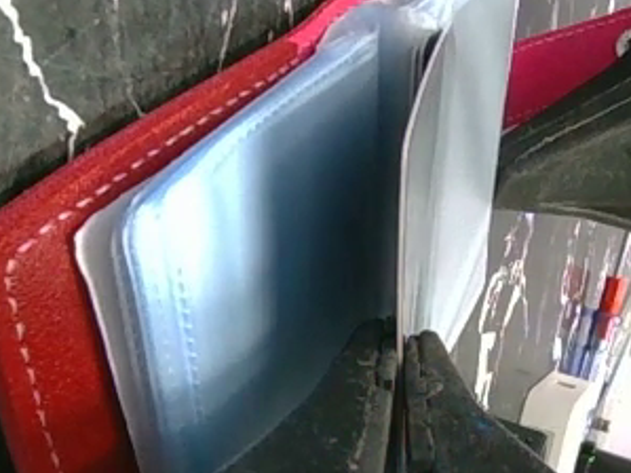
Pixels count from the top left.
* **pixel [51, 425] z-depth:** 9.7 cm
* **pixel [467, 153] camera range:** 18.5 cm
* **distance camera to pixel [296, 471]:** 8.6 cm
* **real distance pixel [161, 349] to pixel [51, 425]:** 1.4 cm
* **more distant: pixel [161, 349] or pixel [475, 178]:** pixel [475, 178]
* **pixel [444, 68] depth from viewpoint:** 16.0 cm
* **pixel [562, 271] range from camera:** 41.0 cm
